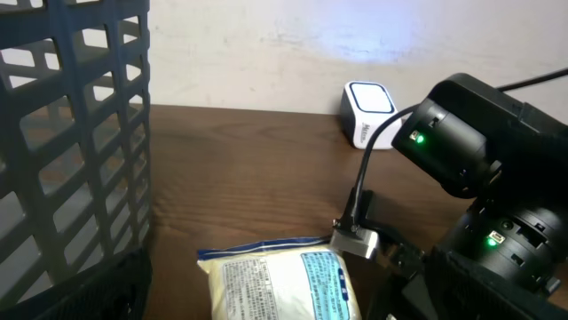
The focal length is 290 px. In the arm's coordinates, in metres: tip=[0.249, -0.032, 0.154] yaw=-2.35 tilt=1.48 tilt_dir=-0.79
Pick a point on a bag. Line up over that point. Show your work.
Bag: at (284, 284)
Spot straight below the gripper: below the picture
Offset right in the picture ≈ 0.015 m
Offset up in the picture ≈ 0.081 m
Picture right, in the arm's axes = (cos(yaw), sin(yaw)) = (cos(-2.35), sin(-2.35)) = (-0.703, -0.711)
Picture up, in the arm's axes = (-sin(yaw), cos(yaw)) = (0.711, -0.703)
Move = offset right · picture right + offset up · picture up = 0.015 · (-0.703, -0.711) + 0.081 · (0.711, -0.703) = (0.047, -0.068) m
Goal = tip + move = (0.249, -0.032) + (0.047, -0.068) = (0.296, -0.100) m
Distance to move = √(0.047² + (-0.068)²) = 0.083 m
Lined up already (within 0.02 m)? 0.083 ≥ 0.02, so no
